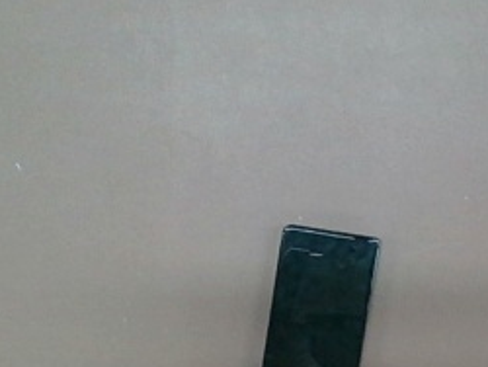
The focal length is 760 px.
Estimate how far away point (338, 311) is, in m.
0.556
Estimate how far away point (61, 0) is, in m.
0.541
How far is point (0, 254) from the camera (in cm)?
56.4
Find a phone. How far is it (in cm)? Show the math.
Position in the image: (319, 334)
Edge pixels: (267, 327), (362, 341)
Size in the image = √((362 - 267)² + (341 - 327)²) = 96 px
Physical size ≈ 7.1 cm
Depth = focal length · physical size / size in the image = 760 · 7.1 / 96 = 56.2 cm
